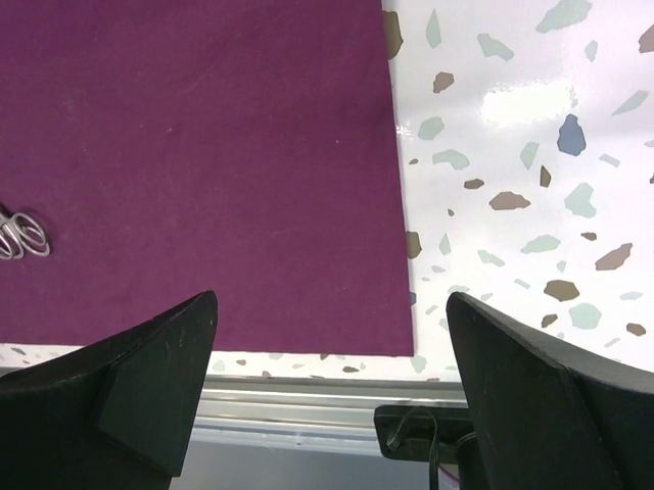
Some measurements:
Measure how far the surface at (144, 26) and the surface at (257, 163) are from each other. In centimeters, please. 8.8 cm or so.
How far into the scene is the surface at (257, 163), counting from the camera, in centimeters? Approximately 23.7 cm.
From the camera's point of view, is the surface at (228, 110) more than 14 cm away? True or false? True.
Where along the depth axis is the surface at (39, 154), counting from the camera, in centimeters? Depth: 26.1 cm.
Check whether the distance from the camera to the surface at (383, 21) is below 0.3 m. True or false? True.
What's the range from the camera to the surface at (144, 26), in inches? I'd estimate 8.0 in.
